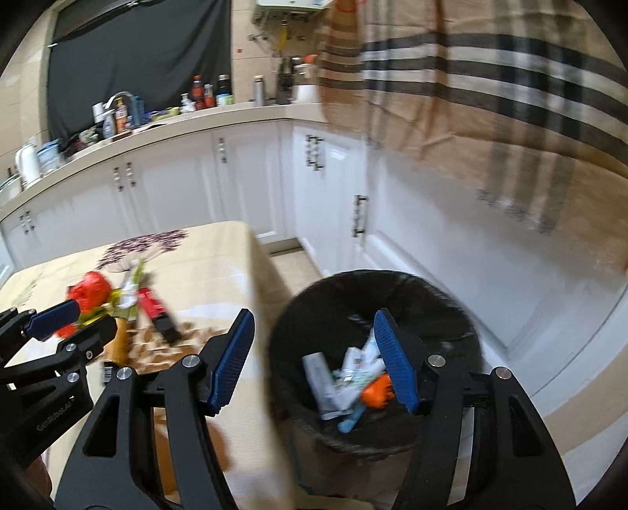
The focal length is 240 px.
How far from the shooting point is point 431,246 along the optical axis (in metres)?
0.403

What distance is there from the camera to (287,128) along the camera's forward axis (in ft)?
3.177

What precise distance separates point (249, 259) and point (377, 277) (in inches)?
7.84

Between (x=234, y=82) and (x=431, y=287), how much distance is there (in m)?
1.549

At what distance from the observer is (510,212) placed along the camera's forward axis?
0.659 feet

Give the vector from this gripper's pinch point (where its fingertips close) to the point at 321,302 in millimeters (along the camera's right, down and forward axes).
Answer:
(8, 37, 227)

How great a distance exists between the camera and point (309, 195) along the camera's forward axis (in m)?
0.952

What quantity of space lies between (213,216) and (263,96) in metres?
0.802

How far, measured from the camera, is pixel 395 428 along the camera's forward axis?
25.0 cm

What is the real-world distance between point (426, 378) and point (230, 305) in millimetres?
189

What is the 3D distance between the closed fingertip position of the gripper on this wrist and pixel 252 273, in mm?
153

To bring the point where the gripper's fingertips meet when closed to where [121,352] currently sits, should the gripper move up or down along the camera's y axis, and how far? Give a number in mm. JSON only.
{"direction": "down", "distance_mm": 51}

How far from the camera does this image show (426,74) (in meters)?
0.228

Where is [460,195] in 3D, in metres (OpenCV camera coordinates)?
(0.221, -0.088, 0.314)

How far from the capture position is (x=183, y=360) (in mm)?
72

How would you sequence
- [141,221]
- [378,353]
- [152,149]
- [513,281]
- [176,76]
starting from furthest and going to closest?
[176,76] > [141,221] > [152,149] > [378,353] > [513,281]

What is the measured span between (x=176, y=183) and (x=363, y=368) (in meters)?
1.013

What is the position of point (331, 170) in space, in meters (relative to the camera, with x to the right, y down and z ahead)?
(0.049, -0.253, 0.713)

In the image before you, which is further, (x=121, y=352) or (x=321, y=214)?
(x=321, y=214)

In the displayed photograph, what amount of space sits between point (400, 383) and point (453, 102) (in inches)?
12.12

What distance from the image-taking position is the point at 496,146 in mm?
189

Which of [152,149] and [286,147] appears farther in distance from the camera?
[286,147]

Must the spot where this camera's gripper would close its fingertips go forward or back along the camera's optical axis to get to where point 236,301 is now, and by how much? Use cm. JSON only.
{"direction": "forward", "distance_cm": 9.1}

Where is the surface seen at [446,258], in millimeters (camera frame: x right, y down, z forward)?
(225, 10, 374)

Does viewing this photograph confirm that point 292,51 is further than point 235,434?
Yes

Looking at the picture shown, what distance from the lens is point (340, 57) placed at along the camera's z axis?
0.372 meters

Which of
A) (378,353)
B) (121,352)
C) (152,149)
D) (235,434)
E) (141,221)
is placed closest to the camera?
(235,434)
